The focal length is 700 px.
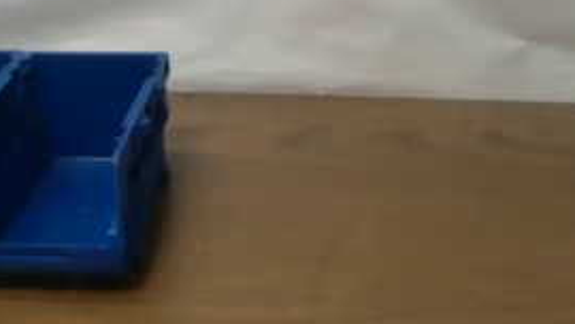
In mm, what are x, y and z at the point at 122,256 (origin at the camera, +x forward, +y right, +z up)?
(351, -83, -48)

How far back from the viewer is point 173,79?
60.7 centimetres

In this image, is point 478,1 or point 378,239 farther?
point 478,1

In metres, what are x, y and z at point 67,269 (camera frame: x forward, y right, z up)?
(0.357, -0.113, -0.055)

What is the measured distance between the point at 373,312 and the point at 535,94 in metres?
0.328

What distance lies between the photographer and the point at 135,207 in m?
0.379

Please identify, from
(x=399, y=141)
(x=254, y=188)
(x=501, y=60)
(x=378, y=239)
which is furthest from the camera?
(x=501, y=60)

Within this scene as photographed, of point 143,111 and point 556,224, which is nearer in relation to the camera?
point 143,111

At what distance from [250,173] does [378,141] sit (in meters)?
0.111

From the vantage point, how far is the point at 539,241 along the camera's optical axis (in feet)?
1.409

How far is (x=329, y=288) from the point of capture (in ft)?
1.261

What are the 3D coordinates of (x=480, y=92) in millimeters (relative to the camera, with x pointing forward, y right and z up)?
(610, 169, 60)

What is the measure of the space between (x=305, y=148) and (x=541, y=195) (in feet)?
0.571

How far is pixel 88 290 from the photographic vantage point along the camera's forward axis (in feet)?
1.241

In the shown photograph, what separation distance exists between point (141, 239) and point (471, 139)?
0.284 meters

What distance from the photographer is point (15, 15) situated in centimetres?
58.0

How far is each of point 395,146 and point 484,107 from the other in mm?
115

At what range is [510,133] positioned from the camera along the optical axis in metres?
0.564

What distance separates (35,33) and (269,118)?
0.208 metres

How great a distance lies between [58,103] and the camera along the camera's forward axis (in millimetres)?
483

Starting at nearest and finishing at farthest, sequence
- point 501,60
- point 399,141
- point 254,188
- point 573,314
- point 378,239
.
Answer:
point 573,314 → point 378,239 → point 254,188 → point 399,141 → point 501,60

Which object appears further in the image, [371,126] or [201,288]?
[371,126]

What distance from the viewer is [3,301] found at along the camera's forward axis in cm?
36.8
